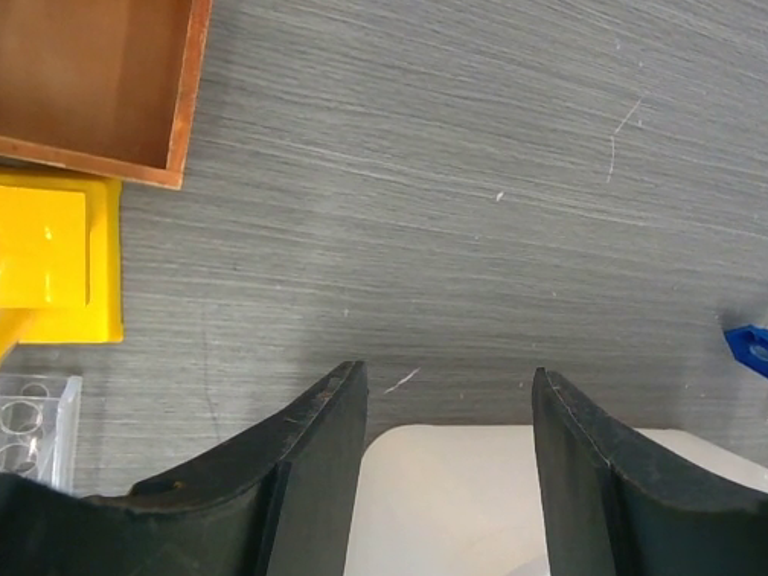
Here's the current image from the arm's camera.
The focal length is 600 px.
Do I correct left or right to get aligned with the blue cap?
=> right
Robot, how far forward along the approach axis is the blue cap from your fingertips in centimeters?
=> around 18.1cm
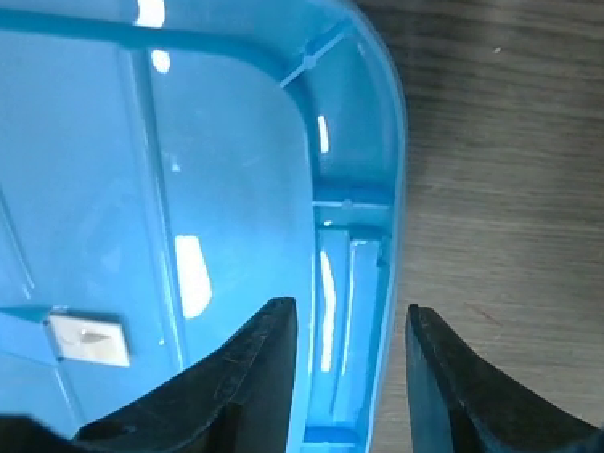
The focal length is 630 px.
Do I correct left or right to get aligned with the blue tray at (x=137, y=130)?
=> left
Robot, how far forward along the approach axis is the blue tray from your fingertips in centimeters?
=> around 3.1cm
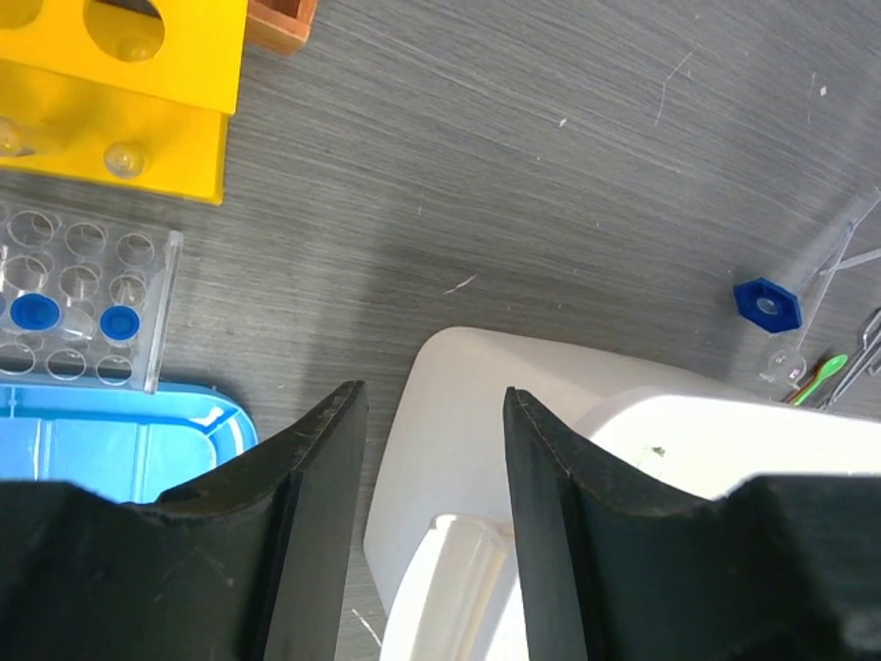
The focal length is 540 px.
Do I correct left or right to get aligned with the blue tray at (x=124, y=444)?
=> left
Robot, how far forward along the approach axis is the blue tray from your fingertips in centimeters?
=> around 5.1cm
